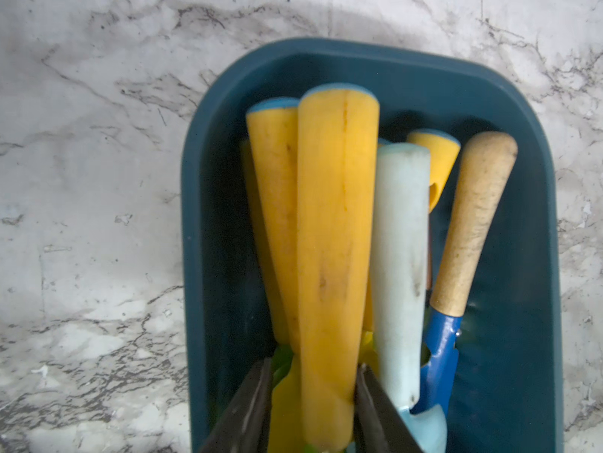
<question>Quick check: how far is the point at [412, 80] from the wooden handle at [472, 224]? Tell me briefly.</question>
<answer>Approximately 7.1 cm.</answer>
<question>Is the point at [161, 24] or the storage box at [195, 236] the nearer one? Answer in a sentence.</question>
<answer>The storage box at [195, 236] is in front.</answer>
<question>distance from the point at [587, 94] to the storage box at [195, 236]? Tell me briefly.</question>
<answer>Roughly 33.5 cm in a straight line.</answer>
